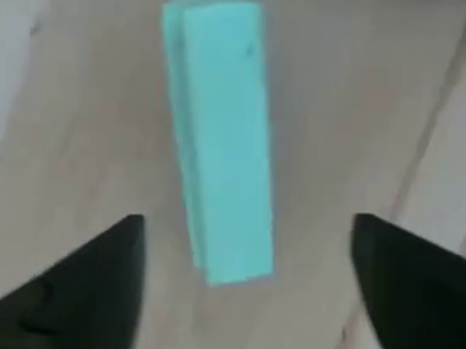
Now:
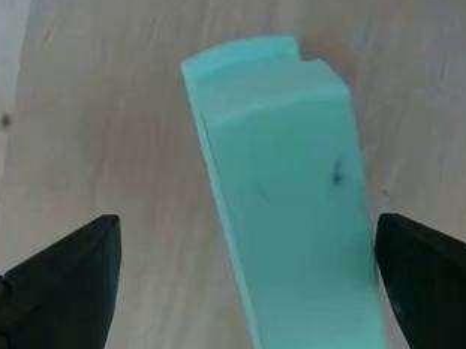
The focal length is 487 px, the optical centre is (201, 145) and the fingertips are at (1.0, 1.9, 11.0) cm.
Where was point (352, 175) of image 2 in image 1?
[257, 52]
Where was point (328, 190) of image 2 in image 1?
[244, 59]
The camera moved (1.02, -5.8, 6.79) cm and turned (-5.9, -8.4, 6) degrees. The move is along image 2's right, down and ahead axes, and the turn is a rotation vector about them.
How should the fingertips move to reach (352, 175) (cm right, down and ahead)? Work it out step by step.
In image 1: (257, 52)
Lens distortion: small
With the camera's turn undone = (257, 52) rotated by (5.9, 8.4, -6) degrees = (320, -14)
Parallax in y = -14 - 175 = -189 px
Pixels from centre = -14 - 145 = -159 px
Depth = (focal length · move down - pixels from centre · move ahead) / parallax = (487 · (-5.8) - (-159) · 6.79) / (-189) = (-2824.6 - (-1079.61)) / (-189) = -1744.99 / (-189) = 9.2 cm
Right of the camera = (x - centre x) · depth / focal length = (352 - 201) · 9.2 / 487 = 2.9 cm
Down from the camera = (y - centre y) · depth / focal length = (175 - 145) · 9.2 / 487 = 0.6 cm
Offset = (right, down, depth) - fingertips = (2.9, 0.6, 9.2) - (1.0, 1.9, 11.0) = (1.9, -1.3, -1.8) cm
Would the fingertips close on that exact spot? no
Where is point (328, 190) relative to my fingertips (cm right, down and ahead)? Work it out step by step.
In image 1: (244, 59)
Lens distortion: small
With the camera's turn undone = (244, 59) rotated by (5.9, 8.4, -6) degrees = (307, -5)
Parallax in y = -5 - 190 = -195 px
Pixels from centre = -5 - 145 = -150 px
Depth = (focal length · move down - pixels from centre · move ahead) / parallax = (487 · (-5.8) - (-150) · 6.79) / (-195) = (-2824.6 - (-1018.5)) / (-195) = -1806.1 / (-195) = 9.3 cm
Right of the camera = (x - centre x) · depth / focal length = (328 - 201) · 9.3 / 487 = 2.4 cm
Down from the camera = (y - centre y) · depth / focal length = (190 - 145) · 9.3 / 487 = 0.9 cm
Offset = (right, down, depth) - fingertips = (2.4, 0.9, 9.3) - (1.0, 1.9, 11.0) = (1.4, -1.0, -1.7) cm
Would the fingertips close on that exact spot? maybe
